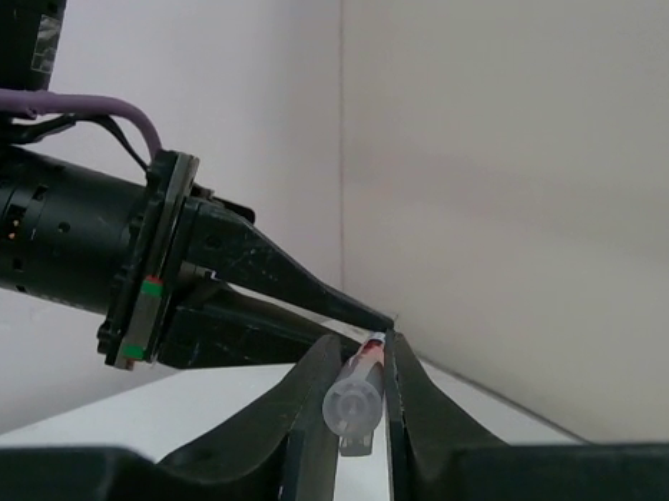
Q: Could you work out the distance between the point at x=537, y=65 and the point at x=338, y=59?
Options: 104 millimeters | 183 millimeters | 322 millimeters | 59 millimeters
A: 322 millimeters
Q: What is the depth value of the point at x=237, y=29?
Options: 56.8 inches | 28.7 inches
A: 28.7 inches
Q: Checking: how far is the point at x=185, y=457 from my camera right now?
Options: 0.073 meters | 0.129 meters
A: 0.073 meters
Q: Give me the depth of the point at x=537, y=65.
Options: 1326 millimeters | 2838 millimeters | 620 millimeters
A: 620 millimeters
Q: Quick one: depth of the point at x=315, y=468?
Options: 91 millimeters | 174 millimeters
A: 91 millimeters
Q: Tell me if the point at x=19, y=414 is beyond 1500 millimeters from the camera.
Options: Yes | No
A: No
